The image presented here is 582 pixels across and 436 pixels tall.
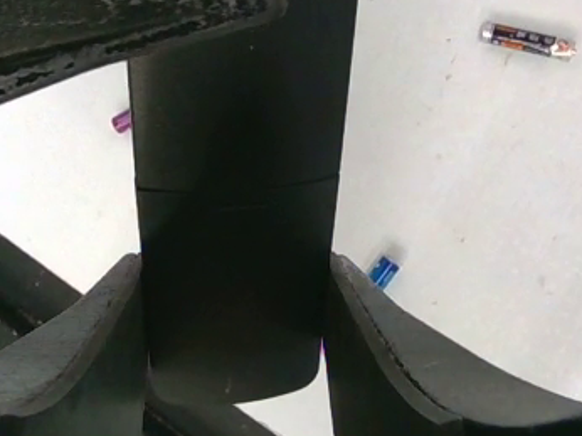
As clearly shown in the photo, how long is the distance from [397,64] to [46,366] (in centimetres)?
28.5

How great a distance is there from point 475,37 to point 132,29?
0.272 m

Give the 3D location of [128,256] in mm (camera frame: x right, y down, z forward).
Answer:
(-35, 8, 142)

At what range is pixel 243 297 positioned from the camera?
130 mm

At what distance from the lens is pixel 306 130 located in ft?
0.378

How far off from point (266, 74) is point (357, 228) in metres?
0.234

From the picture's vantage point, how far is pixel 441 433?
6.3 centimetres

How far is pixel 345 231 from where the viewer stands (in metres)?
0.339

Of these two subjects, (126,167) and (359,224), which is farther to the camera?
(126,167)

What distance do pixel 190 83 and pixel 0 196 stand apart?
321 millimetres

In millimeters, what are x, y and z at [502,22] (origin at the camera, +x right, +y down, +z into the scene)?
(104, -96, 328)

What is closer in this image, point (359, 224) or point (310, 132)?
point (310, 132)

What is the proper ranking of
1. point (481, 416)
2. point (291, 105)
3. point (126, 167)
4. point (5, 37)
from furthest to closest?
point (126, 167) → point (291, 105) → point (5, 37) → point (481, 416)

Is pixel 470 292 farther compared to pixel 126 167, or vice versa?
pixel 126 167

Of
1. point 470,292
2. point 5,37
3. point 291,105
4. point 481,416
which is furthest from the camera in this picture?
point 470,292

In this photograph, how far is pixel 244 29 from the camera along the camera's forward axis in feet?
0.339

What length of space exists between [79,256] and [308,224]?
10.90 inches

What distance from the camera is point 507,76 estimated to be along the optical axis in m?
0.326

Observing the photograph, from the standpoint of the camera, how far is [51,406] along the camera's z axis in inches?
2.80

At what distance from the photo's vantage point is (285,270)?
128 mm

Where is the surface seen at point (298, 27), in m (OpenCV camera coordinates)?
(0.001, -0.031, 0.106)

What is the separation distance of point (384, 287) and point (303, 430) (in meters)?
0.084

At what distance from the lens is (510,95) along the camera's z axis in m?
0.325
